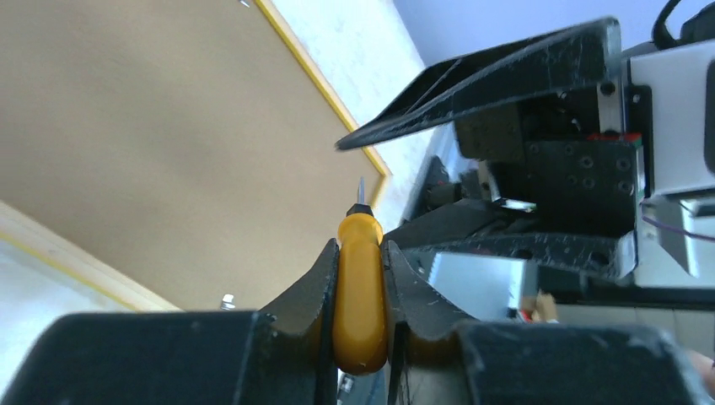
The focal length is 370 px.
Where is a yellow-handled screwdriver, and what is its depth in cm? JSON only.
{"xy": [358, 321], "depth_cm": 9.8}
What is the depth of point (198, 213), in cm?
32.9
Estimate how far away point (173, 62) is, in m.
0.328
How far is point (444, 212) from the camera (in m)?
0.218
